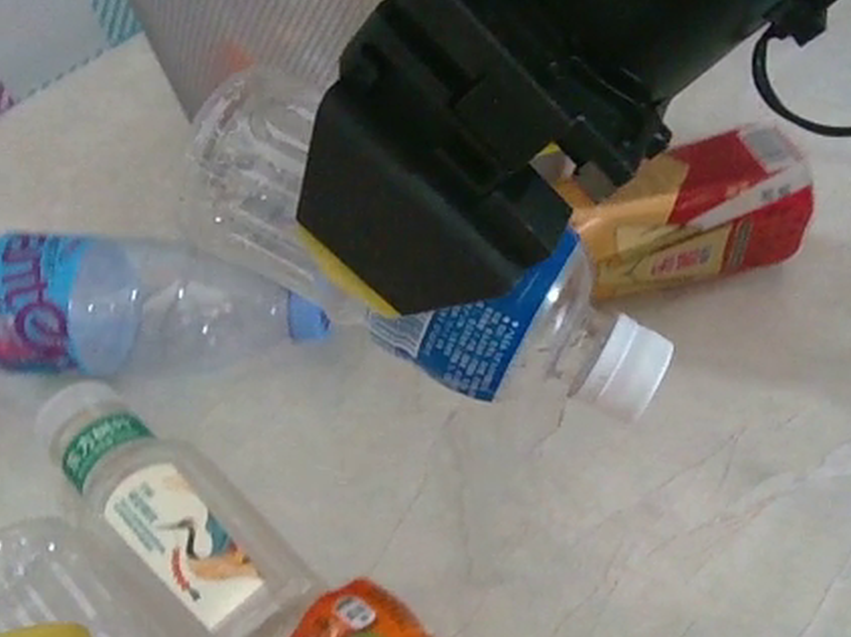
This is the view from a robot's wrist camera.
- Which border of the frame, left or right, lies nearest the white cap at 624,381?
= right
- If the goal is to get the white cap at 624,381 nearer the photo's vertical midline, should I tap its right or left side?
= right
